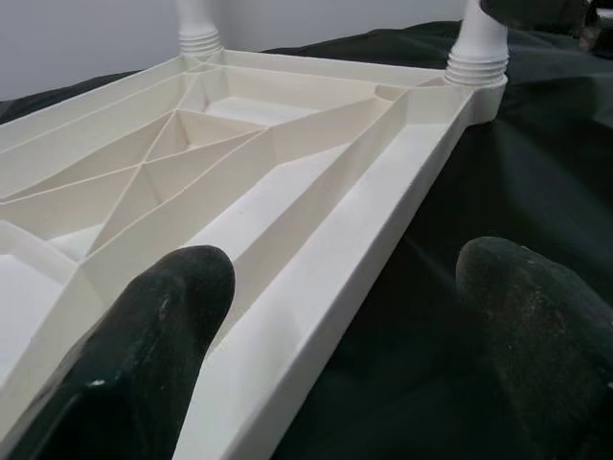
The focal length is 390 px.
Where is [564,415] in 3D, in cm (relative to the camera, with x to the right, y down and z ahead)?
(4.2, 3.1, 6.5)

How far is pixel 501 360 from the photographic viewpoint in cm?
8.3

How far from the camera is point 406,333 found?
18.1 cm

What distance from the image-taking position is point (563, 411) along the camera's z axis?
0.07 metres

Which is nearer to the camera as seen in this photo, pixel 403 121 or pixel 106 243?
pixel 106 243

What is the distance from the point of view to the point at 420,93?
0.975 feet

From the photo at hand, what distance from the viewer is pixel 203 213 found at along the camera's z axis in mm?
233

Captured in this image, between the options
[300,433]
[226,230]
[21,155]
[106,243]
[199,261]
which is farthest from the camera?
[21,155]

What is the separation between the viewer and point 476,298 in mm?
94

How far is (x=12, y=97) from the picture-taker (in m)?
0.48

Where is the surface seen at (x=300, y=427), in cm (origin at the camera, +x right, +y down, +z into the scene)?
(-0.4, 7.5, 15.0)

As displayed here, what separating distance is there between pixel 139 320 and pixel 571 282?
75 mm

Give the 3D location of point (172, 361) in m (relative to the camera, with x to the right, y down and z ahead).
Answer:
(-0.025, 0.023, 0.069)

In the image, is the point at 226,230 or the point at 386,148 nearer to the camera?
the point at 226,230

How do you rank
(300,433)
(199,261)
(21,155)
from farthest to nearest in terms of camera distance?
(21,155), (300,433), (199,261)

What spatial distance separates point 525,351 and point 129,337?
0.07m

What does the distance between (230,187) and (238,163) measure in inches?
0.65

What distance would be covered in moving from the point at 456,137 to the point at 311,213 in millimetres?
138

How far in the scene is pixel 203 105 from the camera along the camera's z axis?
405 millimetres

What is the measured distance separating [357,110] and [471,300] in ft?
0.74

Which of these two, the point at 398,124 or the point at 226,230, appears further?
the point at 398,124

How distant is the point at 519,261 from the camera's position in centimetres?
8.0

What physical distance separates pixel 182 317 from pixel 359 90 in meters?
0.29
